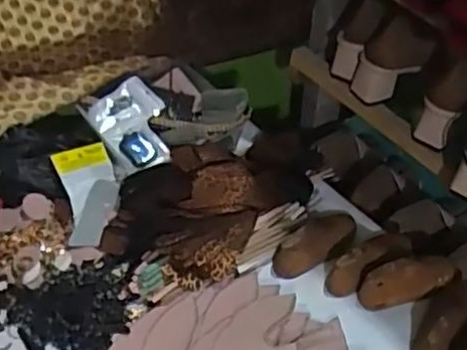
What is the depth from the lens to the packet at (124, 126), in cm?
91.4
